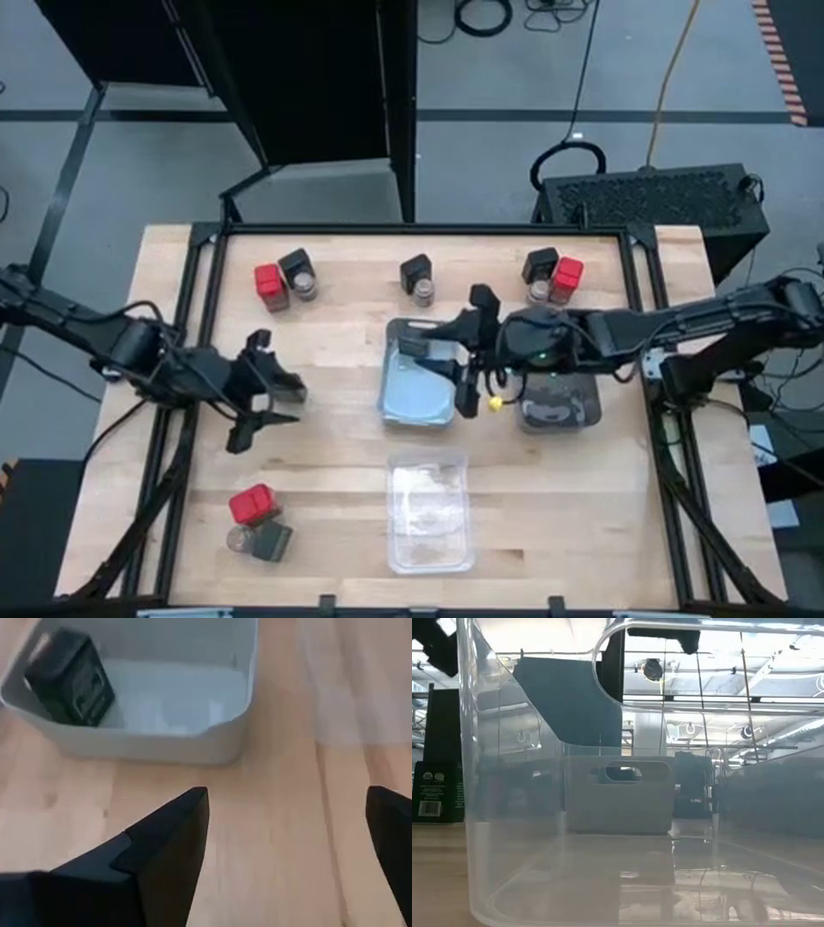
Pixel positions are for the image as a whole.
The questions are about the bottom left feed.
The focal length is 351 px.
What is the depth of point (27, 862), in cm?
27.2
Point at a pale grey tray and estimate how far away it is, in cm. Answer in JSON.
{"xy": [136, 710], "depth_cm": 35.4}
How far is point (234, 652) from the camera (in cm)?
36.7
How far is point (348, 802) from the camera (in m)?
0.31
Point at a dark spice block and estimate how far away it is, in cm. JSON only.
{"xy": [67, 675], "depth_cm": 27.4}
